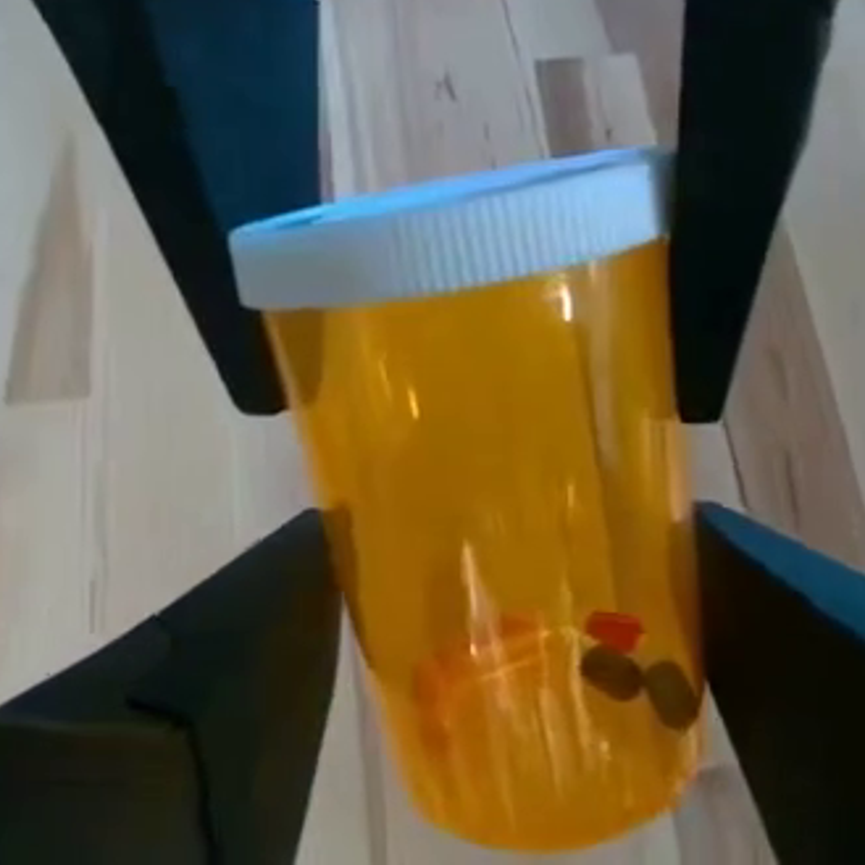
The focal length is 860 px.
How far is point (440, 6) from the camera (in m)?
0.368
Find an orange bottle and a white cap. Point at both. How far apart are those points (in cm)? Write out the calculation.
Orange bottle: pixel (461, 295), depth: about 7.7 cm
White cap: pixel (448, 235), depth: about 7.4 cm
Gap in the image plane: about 0.5 cm
Depth gap = 7.7 - 7.4 = 0.3 cm
Total distance = sqrt(gap in the image plane^2 + depth gap^2) = sqrt(0.5^2 + 0.3^2) = 0.6 cm
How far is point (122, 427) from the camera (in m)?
0.303
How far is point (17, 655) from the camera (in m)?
0.277
